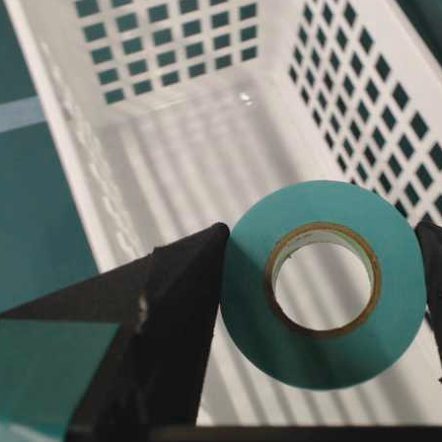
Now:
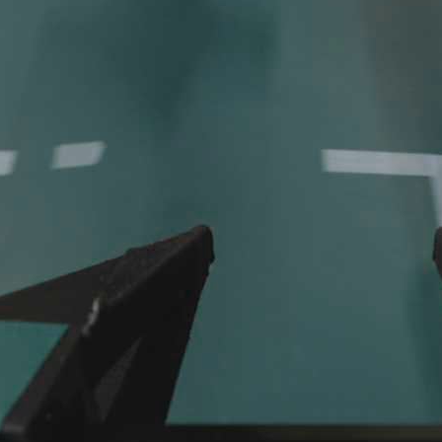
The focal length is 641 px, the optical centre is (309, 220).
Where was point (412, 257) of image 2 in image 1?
[41, 222]
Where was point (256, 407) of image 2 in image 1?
out of view
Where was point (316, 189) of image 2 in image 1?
out of view
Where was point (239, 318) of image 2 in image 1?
out of view
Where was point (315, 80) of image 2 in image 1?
out of view
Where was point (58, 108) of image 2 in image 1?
out of view
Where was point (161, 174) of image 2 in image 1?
out of view
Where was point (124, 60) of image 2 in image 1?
out of view
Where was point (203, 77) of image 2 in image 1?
out of view
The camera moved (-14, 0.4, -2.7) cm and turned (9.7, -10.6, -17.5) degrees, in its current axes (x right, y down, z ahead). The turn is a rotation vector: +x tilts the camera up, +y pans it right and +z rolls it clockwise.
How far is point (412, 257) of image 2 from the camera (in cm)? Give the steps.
Match in image 1: (41, 222)
Lens distortion: small
With the camera's turn undone = (41, 222) rotated by (-9.7, 10.6, 17.5) degrees = (164, 267)
Disparity in x = 164 − 412 = -248 px
Pixels from centre = 164 − 309 = -145 px
Depth = (focal length × move right − pixels from centre × move ahead) / disparity = (641 × (-14) − (-145) × (-2.7)) / (-248) = (-8974 − 391.5) / (-248) = -9365.5 / (-248) = 37.8 cm
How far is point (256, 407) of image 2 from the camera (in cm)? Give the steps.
Match in image 1: out of view, so can't triangulate
Depth by eye ≈ 32.3 cm
